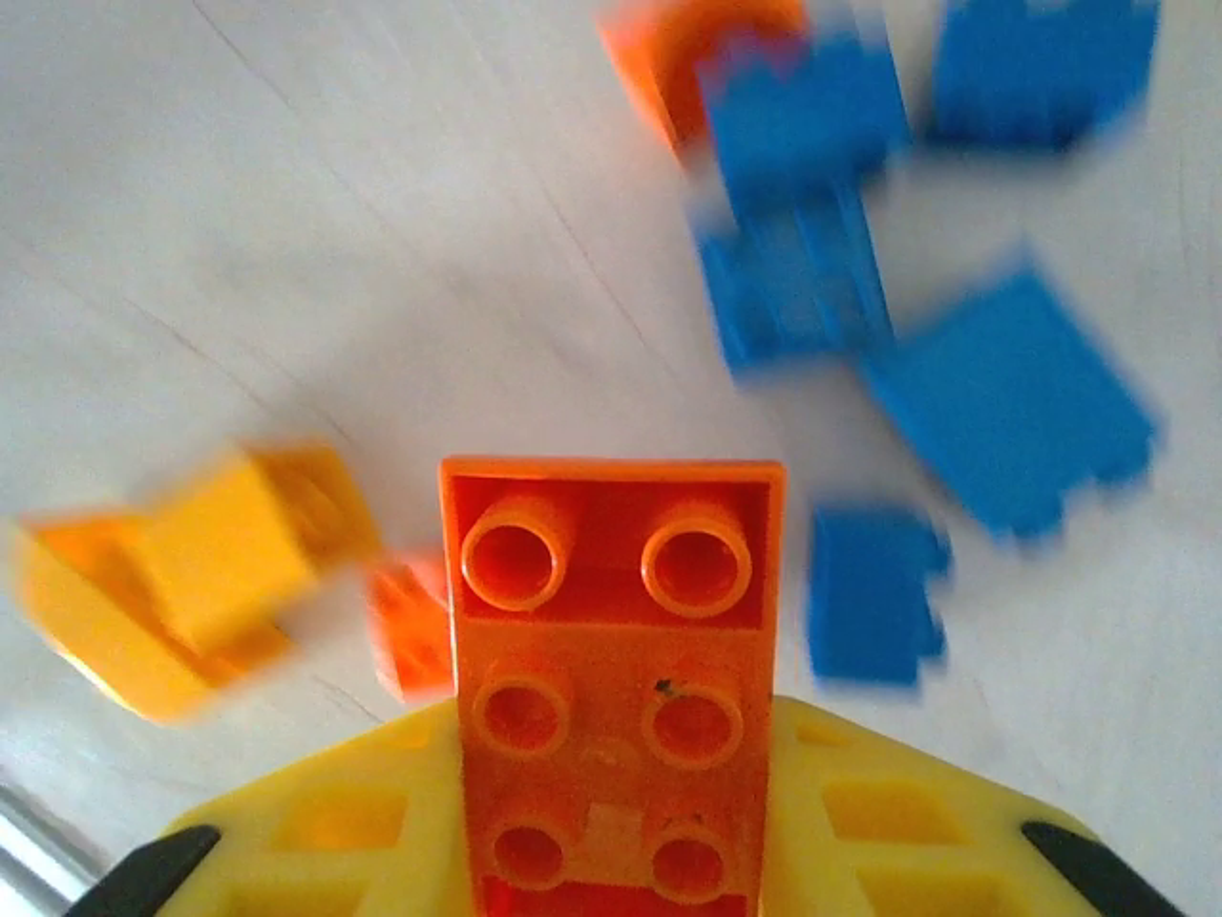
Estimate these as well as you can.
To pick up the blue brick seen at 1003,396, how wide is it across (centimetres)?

3.2 cm

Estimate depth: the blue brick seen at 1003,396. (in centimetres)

12.4 cm

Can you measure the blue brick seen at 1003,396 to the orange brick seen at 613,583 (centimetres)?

8.6 cm

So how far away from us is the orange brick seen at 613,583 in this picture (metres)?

0.074 m

